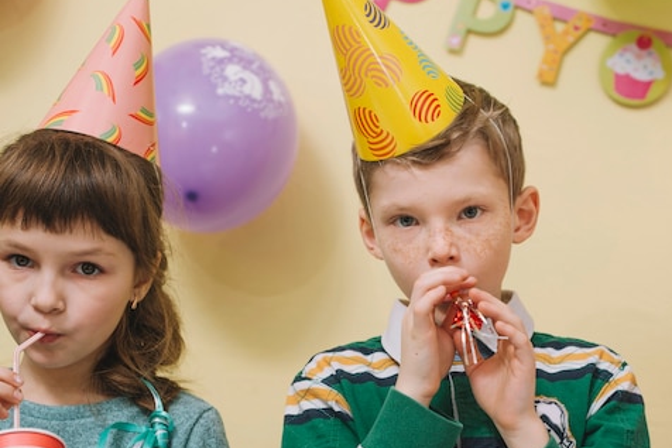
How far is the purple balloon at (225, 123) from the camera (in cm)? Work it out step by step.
Edges: (219, 39), (219, 231)
Real size ≈ 30.8 cm
Apparent size = 231 − 39 = 192 px
Focal length ≈ 980 px
Depth = focal length × real size ÷ apparent size = 980 × 30.8 ÷ 192 = 157.2 cm
